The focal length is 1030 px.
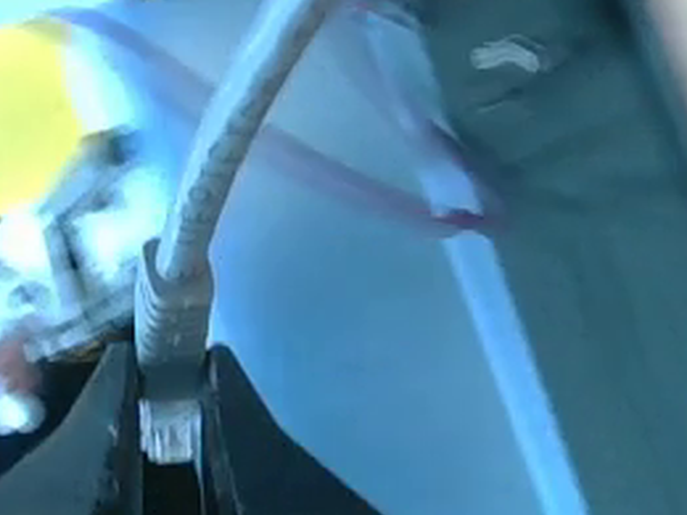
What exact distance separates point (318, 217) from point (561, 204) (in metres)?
0.196

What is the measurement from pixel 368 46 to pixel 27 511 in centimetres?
42.4

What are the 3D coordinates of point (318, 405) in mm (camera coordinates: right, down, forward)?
(-17, 91, 642)

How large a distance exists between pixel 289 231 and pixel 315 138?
0.245 feet

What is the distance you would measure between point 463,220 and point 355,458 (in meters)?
0.214

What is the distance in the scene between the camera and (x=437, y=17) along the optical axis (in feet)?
1.417

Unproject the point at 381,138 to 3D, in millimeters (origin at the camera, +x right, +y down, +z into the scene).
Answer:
(17, -57, 500)

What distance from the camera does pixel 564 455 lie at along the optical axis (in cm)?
44.8

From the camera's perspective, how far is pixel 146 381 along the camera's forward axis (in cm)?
12.0

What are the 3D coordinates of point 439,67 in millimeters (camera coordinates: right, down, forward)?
(40, -81, 443)

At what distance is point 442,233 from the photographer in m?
0.476

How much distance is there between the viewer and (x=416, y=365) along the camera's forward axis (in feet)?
1.732

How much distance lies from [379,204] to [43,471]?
43.0 centimetres

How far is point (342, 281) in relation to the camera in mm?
570

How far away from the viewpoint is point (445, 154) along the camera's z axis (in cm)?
45.7

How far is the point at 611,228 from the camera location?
0.387 meters

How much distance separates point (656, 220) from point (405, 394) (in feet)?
0.691

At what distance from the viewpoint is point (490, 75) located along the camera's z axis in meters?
0.415

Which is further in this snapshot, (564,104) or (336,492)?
(564,104)

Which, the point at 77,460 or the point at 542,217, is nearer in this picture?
the point at 77,460
